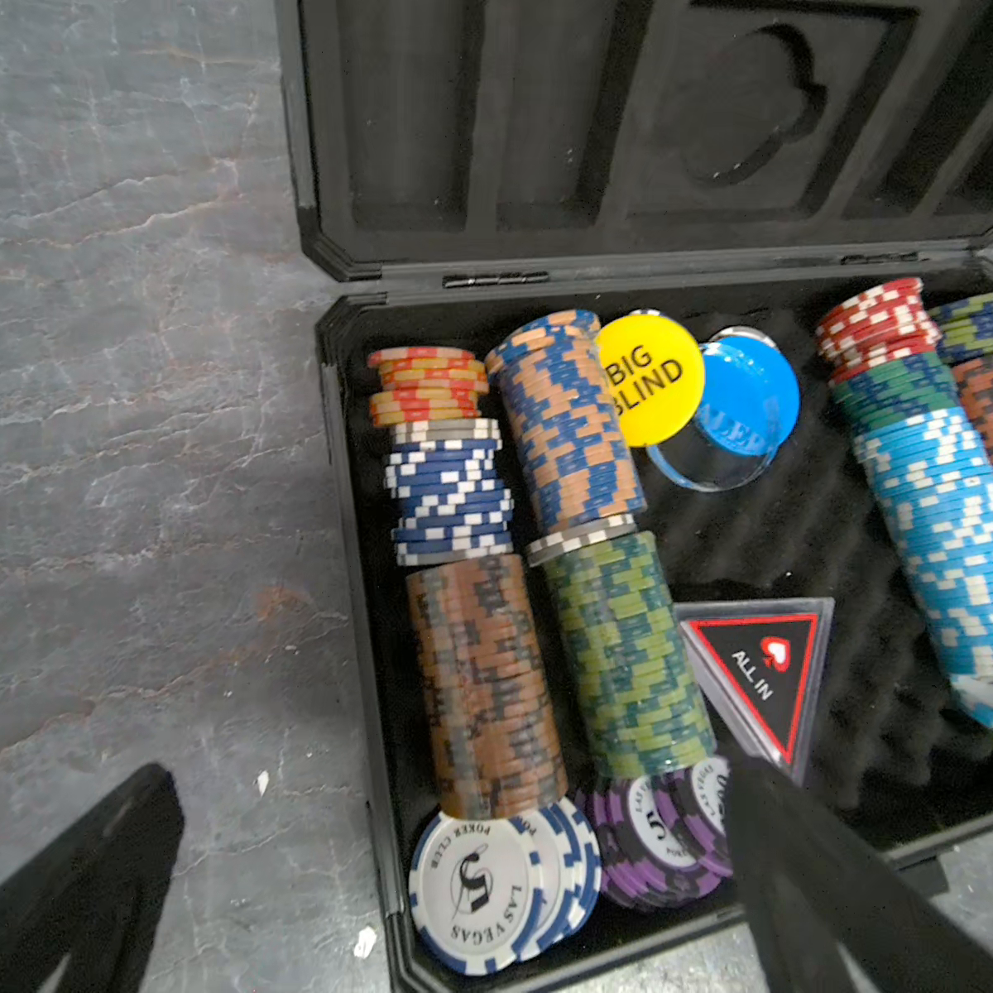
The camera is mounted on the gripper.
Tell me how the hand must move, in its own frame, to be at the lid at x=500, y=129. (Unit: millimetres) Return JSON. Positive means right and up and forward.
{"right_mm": 17, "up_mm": 102, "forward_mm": 147}
